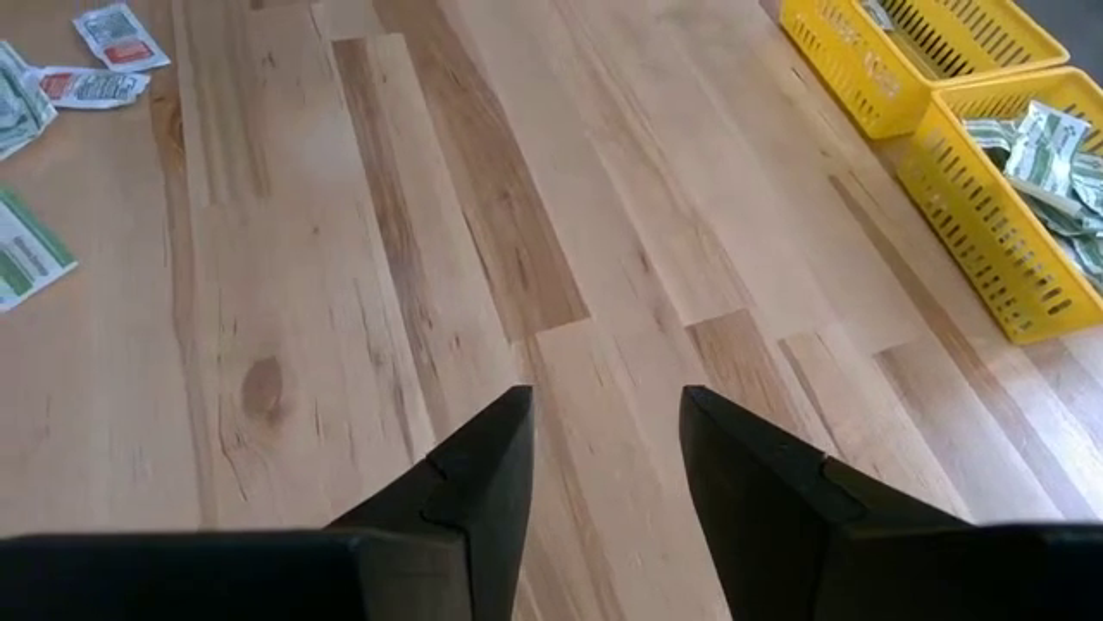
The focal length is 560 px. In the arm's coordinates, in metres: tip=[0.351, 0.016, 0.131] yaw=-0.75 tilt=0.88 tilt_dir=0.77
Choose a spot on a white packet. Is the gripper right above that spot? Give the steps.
White packet: at (78, 87)
Spot straight below the gripper: (570, 526)
Error right in the picture ≈ -0.277 m
Error up in the picture ≈ 0.223 m
Picture right, in the arm's axes = (cos(yaw), sin(yaw)) = (cos(-0.75), sin(-0.75)) = (0.732, -0.682)
Picture up, in the arm's axes = (-sin(yaw), cos(yaw)) = (0.682, 0.732)
Move = error right · picture right + error up · picture up = -0.277 · (0.732, -0.682) + 0.223 · (0.682, 0.732) = (-0.051, 0.352) m
Target = tip + move = (0.351, 0.016) + (-0.051, 0.352) = (0.300, 0.368) m
Distance to move = √((-0.051)² + 0.352²) = 0.356 m
Lined up (within 0.02 m)? 0.356 ≥ 0.02, so no
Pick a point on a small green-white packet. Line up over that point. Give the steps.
Small green-white packet: at (37, 259)
Spot straight below the gripper: (570, 526)
Error right in the picture ≈ -0.252 m
Error up in the picture ≈ 0.112 m
Picture right, in the arm's axes = (cos(yaw), sin(yaw)) = (cos(-0.75), sin(-0.75)) = (0.732, -0.682)
Picture up, in the arm's axes = (-sin(yaw), cos(yaw)) = (0.682, 0.732)
Move = error right · picture right + error up · picture up = -0.252 · (0.732, -0.682) + 0.112 · (0.682, 0.732) = (-0.108, 0.254) m
Target = tip + move = (0.351, 0.016) + (-0.108, 0.254) = (0.243, 0.270) m
Distance to move = √((-0.108)² + 0.254²) = 0.276 m
Lined up to begin with (within 0.02 m)? 0.276 ≥ 0.02, so no
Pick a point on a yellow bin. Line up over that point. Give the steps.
Yellow bin: at (962, 42)
Spot straight below the gripper: (570, 526)
Error right in the picture ≈ 0.270 m
Error up in the picture ≈ 0.313 m
Picture right, in the arm's axes = (cos(yaw), sin(yaw)) = (cos(-0.75), sin(-0.75)) = (0.732, -0.682)
Picture up, in the arm's axes = (-sin(yaw), cos(yaw)) = (0.682, 0.732)
Move = error right · picture right + error up · picture up = 0.270 · (0.732, -0.682) + 0.313 · (0.682, 0.732) = (0.411, 0.045) m
Target = tip + move = (0.351, 0.016) + (0.411, 0.045) = (0.762, 0.061) m
Distance to move = √(0.411² + 0.045²) = 0.413 m
Lined up to begin with (within 0.02 m)? 0.413 ≥ 0.02, so no
